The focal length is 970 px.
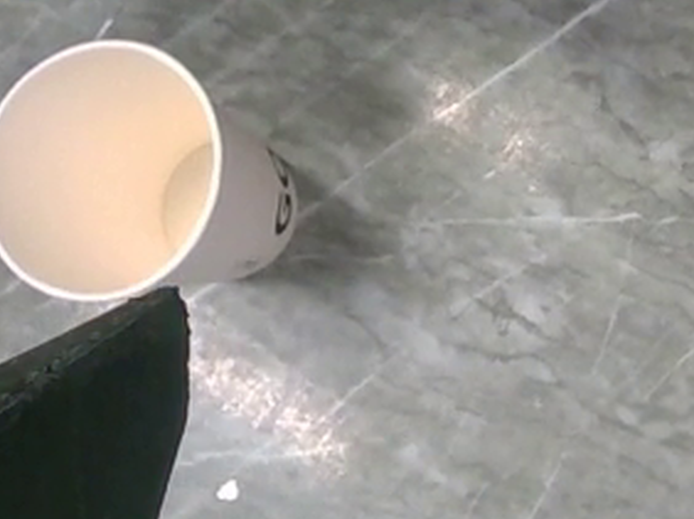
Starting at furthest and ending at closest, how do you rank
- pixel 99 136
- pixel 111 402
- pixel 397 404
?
1. pixel 397 404
2. pixel 99 136
3. pixel 111 402

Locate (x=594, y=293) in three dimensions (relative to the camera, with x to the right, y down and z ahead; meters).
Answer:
(0.101, 0.014, 0.389)

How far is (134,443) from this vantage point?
0.135m

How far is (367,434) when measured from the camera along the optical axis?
414 millimetres

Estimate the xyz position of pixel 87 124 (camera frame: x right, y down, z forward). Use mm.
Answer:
(-94, -50, 371)

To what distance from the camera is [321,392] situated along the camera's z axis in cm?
42.1

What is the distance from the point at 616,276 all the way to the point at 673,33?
10.6cm

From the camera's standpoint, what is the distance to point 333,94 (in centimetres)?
43.0

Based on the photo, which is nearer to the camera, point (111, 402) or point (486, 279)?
point (111, 402)

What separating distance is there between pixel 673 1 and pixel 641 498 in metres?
0.206

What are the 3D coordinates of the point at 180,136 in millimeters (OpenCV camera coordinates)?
(-69, -52, 420)

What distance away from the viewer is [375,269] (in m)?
0.418

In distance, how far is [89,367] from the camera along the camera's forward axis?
12.1 centimetres

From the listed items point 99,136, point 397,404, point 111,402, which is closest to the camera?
point 111,402

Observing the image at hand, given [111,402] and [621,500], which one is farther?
[621,500]

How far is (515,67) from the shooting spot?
407mm

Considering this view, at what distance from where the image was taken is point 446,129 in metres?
0.414

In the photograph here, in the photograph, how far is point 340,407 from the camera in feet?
1.372

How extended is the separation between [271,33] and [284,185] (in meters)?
0.080

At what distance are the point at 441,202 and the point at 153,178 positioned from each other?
123mm

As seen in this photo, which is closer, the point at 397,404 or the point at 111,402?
the point at 111,402

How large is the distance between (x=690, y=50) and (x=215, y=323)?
0.773 ft

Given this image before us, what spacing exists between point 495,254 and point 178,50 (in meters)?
0.175
